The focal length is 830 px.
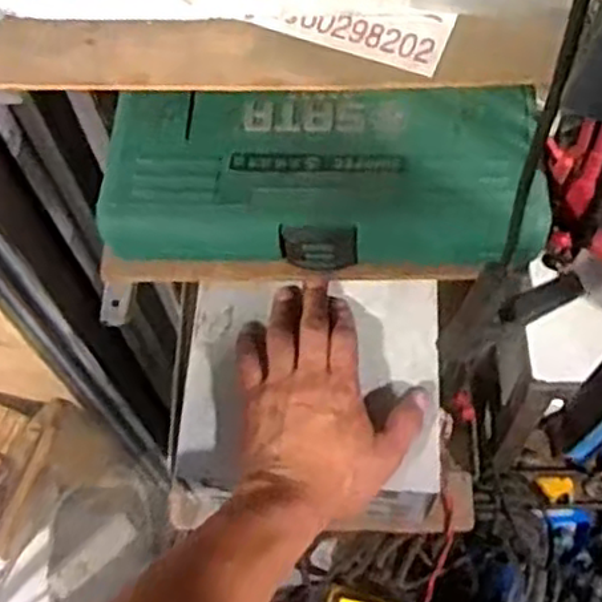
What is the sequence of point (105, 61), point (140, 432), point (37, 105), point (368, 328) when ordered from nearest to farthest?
point (105, 61) → point (37, 105) → point (368, 328) → point (140, 432)

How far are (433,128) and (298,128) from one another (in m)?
0.089

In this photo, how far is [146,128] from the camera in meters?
0.547

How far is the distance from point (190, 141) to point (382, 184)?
0.428 feet

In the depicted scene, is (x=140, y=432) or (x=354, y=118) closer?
(x=354, y=118)

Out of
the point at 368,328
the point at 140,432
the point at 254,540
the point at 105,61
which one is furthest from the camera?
the point at 140,432

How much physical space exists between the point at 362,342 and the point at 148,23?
39.7 centimetres

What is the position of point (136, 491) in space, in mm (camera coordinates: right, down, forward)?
(-266, 303, 1369)

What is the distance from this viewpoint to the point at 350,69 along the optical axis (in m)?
0.348

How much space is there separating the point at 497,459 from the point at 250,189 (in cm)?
44.7

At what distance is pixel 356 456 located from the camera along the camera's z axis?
2.023 ft

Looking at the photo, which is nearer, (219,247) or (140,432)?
(219,247)

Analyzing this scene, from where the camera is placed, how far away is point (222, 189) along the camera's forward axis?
53.6 centimetres

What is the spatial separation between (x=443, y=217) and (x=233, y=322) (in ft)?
0.814

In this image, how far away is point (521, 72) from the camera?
33.8 cm

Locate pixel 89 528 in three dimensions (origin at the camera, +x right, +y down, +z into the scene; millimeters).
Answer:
(-340, 362, 1372)

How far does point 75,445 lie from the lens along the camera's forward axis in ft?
4.555

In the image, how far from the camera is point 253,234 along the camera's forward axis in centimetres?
54.6

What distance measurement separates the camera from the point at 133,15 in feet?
1.137

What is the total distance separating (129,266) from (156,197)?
0.058 m

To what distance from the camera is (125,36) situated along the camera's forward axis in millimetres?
352

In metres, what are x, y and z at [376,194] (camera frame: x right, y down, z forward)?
(0.048, -0.068, 0.525)
